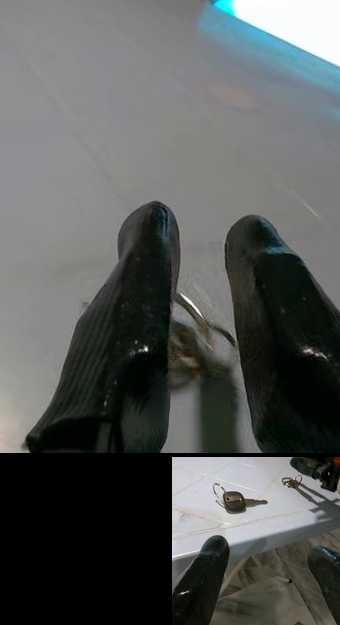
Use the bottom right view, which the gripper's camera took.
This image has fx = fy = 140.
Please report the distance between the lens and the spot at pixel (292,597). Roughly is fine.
Depth: 89 centimetres.

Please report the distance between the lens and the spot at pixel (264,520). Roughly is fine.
Depth: 21 centimetres.

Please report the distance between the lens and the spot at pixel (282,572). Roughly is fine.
Depth: 98 centimetres.

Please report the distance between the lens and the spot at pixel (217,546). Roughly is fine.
Depth: 9 centimetres.

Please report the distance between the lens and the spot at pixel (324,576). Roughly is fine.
Depth: 8 centimetres.

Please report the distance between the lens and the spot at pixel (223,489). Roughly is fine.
Depth: 25 centimetres.

